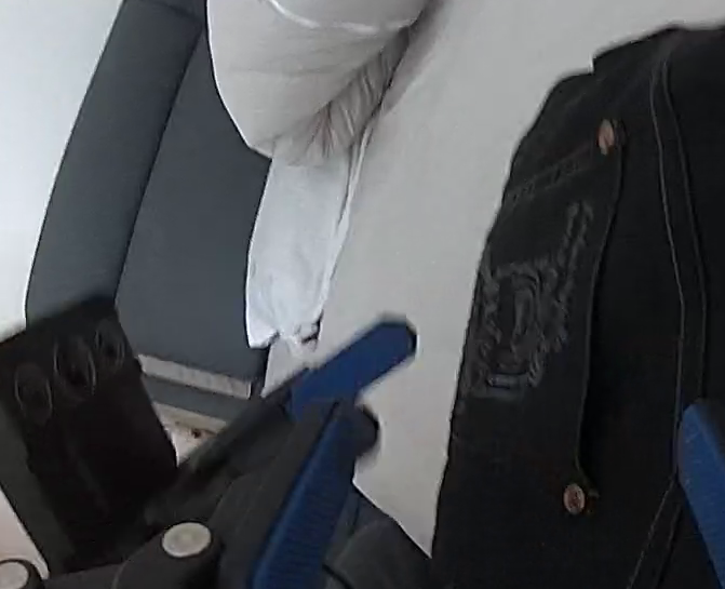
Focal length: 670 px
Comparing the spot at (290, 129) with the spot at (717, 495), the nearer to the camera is the spot at (717, 495).
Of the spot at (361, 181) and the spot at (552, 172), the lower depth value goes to the spot at (552, 172).
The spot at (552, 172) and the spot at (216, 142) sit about 1.54 m from each other.
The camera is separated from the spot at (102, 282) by 1.59 m.
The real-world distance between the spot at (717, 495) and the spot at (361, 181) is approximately 1.02 m.
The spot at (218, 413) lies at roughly 1.62 m from the camera.
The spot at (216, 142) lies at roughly 1.68 m from the camera.
